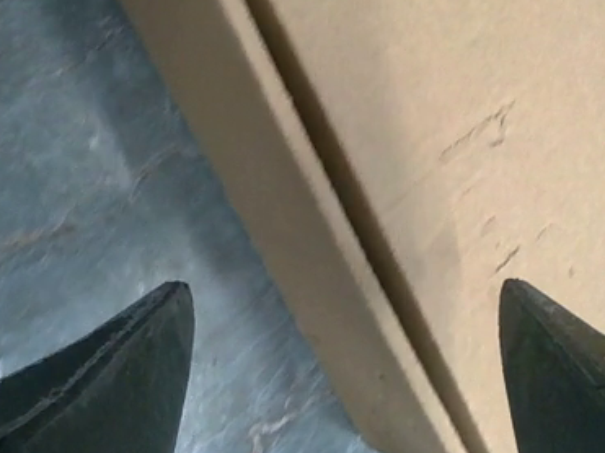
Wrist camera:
distance from camera to pixel (318,248)? In inches, please. Answer: 6.4 inches.
Estimate depth: pixel (222,88). In inches, please. Answer: 6.0 inches.
Could you estimate how far pixel (15,23) is from the camera? In inches, please. Answer: 6.6 inches.
How far back from the lens is pixel (36,173)? In inches, please. Answer: 6.9 inches.
Which one is deeper in the image, pixel (499,121) or pixel (591,365)? Answer: Pixel (499,121).
does the camera sit more than 11 inches from pixel (419,271)
Return a boolean. Answer: False
How long would a straight line from pixel (36,173) to pixel (15,23) be? In inches, please. Answer: 1.4 inches.
